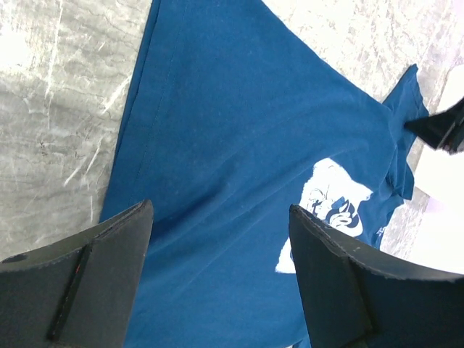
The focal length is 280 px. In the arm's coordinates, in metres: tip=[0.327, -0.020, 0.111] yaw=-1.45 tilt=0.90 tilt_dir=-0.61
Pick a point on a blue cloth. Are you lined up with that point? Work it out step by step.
Blue cloth: pixel (242, 127)
Where the gripper would land if lowered straight down: (143, 173)
Offset right in the image ≈ 0.099 m
Offset up in the image ≈ 0.031 m
Image right, in the arm's axes = (cos(yaw), sin(yaw)) = (cos(-1.45), sin(-1.45)) = (0.121, -0.993)
Image up, in the arm's axes = (-sin(yaw), cos(yaw)) = (0.993, 0.121)
Move = offset right × image right + offset up × image up = 0.099 × (0.121, -0.993) + 0.031 × (0.993, 0.121) = (0.043, -0.095) m
New position = tip + move = (0.327, -0.020) + (0.043, -0.095) = (0.370, -0.115) m
Length of the move = √(0.043² + (-0.095)²) = 0.104 m
Lined up (within 0.02 m)? 0.104 ≥ 0.02, so no
